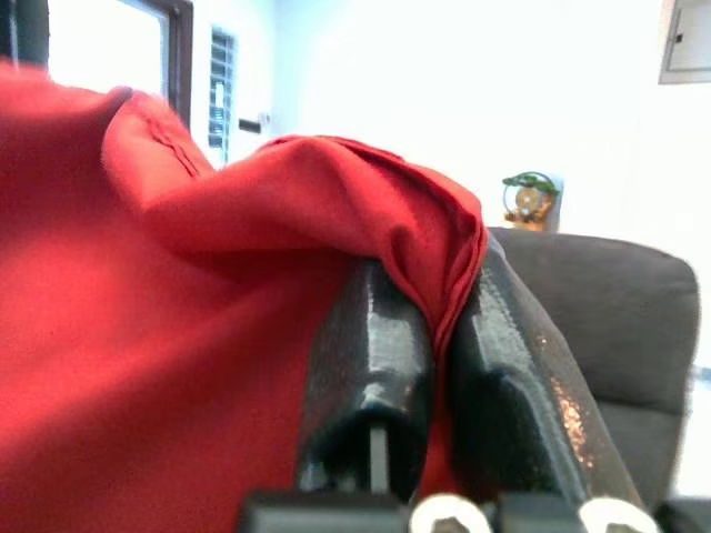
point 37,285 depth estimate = 108mm
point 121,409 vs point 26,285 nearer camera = point 121,409
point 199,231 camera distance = 86mm
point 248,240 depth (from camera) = 82mm
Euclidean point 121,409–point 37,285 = 47mm
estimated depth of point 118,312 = 99mm
